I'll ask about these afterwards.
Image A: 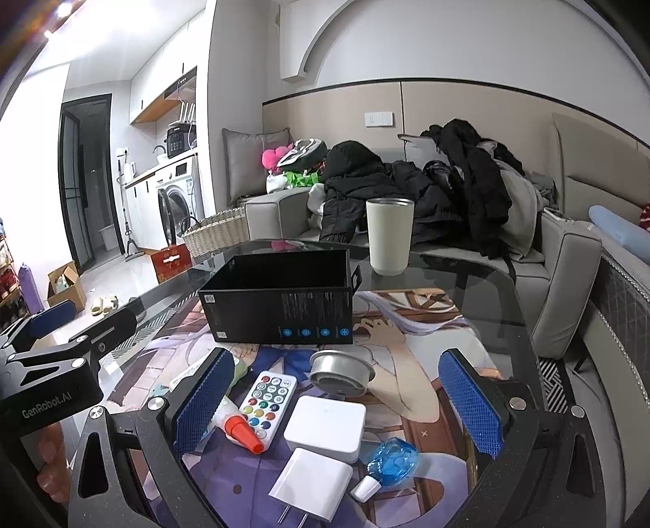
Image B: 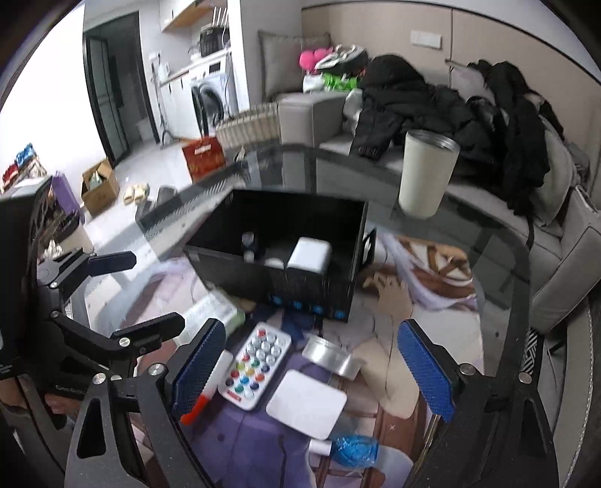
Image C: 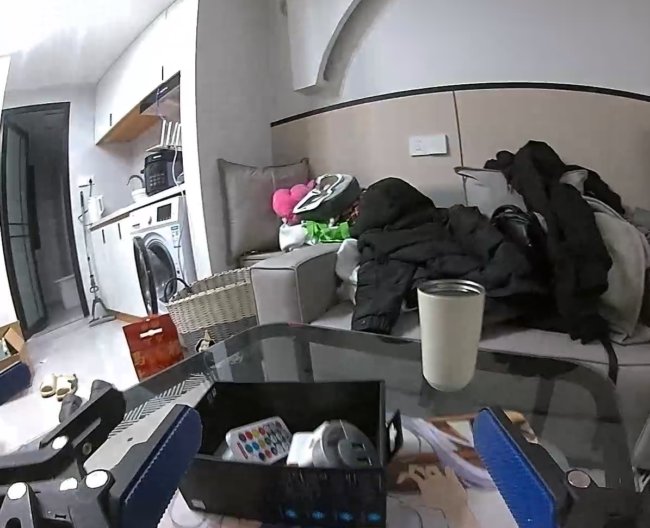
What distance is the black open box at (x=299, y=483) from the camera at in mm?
It's about 191 millimetres away.
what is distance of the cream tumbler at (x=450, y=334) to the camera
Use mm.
Somewhere near 364 millimetres.
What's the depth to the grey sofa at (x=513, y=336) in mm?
I'd estimate 697 millimetres.
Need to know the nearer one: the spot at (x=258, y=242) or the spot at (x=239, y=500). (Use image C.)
I'd say the spot at (x=239, y=500).
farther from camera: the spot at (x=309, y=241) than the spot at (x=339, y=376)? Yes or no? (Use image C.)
yes
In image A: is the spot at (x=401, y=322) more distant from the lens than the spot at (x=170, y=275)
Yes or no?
no
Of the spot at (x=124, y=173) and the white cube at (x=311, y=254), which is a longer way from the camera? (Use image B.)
Probably the spot at (x=124, y=173).
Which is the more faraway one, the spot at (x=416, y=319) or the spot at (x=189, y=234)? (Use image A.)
I'd go with the spot at (x=189, y=234).
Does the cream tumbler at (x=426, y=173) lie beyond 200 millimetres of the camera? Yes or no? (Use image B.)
yes
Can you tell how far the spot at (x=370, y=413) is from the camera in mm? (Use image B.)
Roughly 168 millimetres from the viewpoint.
